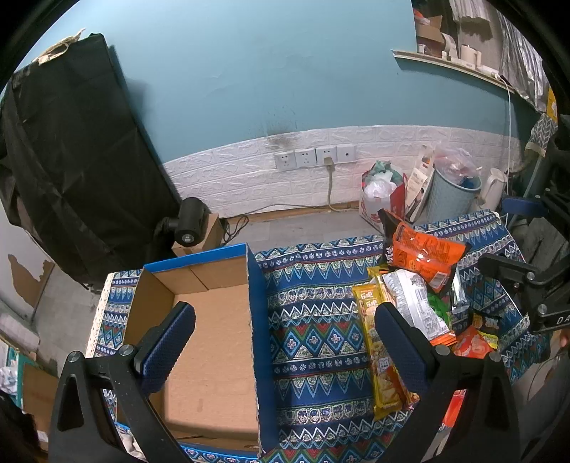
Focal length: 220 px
Q: Depth of the blue patterned tablecloth at (314, 317) from the viewer?
A: 33.8 centimeters, roughly.
Q: Does the camera see the spot at pixel (294, 172) from a shorter distance than the spot at pixel (363, 181)?
A: No
Q: Who's closer to the camera, the spot at pixel (331, 324) or the spot at pixel (273, 156)?
A: The spot at pixel (331, 324) is closer to the camera.
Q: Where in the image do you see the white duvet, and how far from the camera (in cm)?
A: I can't find the white duvet in this picture.
